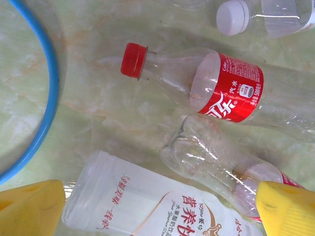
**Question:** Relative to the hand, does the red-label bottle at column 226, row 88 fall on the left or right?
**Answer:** right

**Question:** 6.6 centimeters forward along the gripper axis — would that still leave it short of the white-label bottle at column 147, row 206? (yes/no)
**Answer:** no

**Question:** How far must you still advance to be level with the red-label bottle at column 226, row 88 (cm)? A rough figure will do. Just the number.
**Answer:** 9

